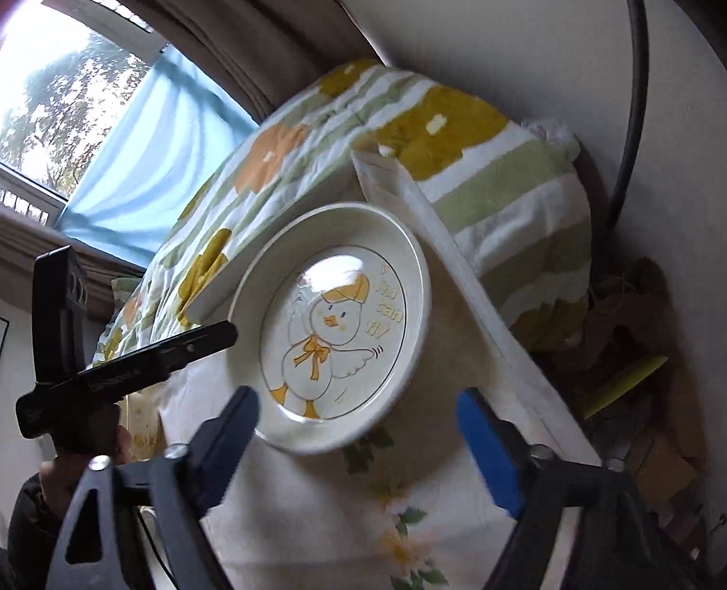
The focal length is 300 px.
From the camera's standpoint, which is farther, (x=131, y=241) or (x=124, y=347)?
(x=131, y=241)

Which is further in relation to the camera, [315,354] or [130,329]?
[130,329]

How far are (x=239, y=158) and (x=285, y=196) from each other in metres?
0.39

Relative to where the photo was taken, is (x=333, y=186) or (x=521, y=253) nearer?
(x=333, y=186)

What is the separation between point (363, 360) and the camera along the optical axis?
0.607ft

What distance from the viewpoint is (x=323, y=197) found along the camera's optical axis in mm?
225

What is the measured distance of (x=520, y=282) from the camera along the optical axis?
373 millimetres

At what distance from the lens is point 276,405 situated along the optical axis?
0.20 m

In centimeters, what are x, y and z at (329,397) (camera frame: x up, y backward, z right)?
(-6.8, -18.7, -2.3)

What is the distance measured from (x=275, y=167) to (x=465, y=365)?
0.76 metres

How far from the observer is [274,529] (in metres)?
0.17

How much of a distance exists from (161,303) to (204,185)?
47.2cm

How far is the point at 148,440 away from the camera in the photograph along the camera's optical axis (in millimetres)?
269

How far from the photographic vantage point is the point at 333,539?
14.6 cm

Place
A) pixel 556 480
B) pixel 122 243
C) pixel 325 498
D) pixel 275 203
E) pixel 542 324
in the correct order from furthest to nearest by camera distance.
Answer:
pixel 122 243
pixel 275 203
pixel 542 324
pixel 325 498
pixel 556 480

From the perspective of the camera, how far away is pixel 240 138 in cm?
115.4

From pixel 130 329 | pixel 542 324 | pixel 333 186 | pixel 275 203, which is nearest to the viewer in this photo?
pixel 333 186

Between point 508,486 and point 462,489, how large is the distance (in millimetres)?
80

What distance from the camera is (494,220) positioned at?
0.36m

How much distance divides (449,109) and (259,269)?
18.39 inches

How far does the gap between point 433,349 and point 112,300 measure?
187.6 centimetres

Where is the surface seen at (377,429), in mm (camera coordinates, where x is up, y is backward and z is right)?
(-81, -165, 9)

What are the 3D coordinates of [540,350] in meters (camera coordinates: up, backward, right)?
(-0.095, -0.458, 0.322)
